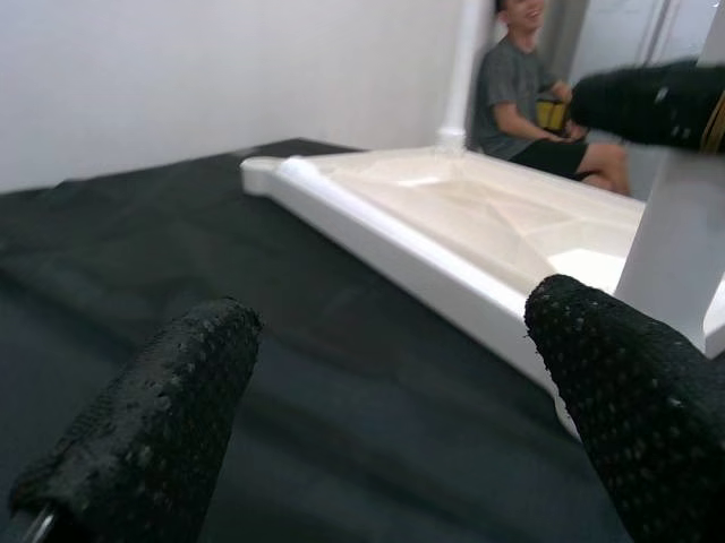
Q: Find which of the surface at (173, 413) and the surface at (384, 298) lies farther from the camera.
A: The surface at (384, 298) is further.
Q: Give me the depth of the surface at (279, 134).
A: I'd say 89.4 centimetres.
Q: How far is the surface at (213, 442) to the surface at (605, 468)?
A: Somewhere around 6.3 centimetres.
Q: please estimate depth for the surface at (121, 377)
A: I'd say 6.7 centimetres.
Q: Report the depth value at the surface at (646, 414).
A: 6.5 centimetres from the camera.
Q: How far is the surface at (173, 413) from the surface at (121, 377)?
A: I get 1.1 centimetres.
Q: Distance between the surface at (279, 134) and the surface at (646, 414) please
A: Best guess: 89.9 centimetres.
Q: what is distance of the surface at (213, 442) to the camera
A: The camera is 7.3 centimetres from the surface at (213, 442).
